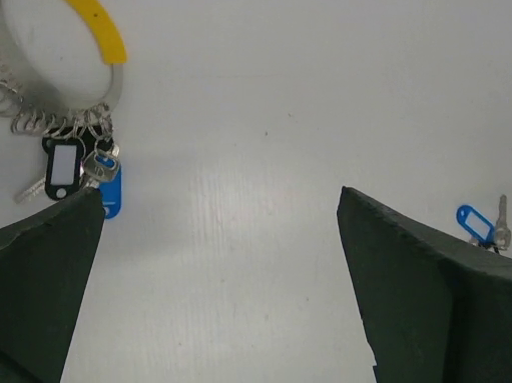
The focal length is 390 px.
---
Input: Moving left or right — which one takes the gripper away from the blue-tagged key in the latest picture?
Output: left
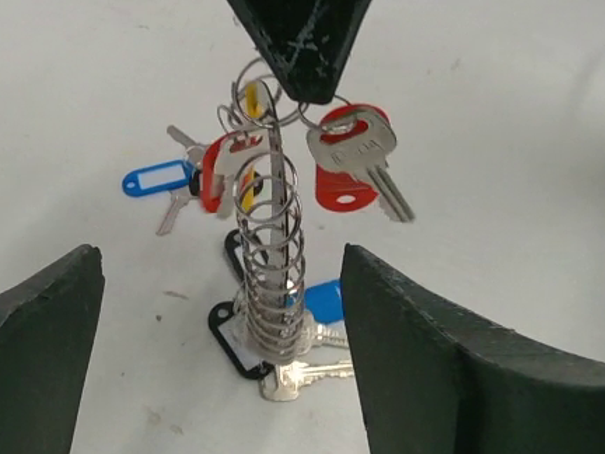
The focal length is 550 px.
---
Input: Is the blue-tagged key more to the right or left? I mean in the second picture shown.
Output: left
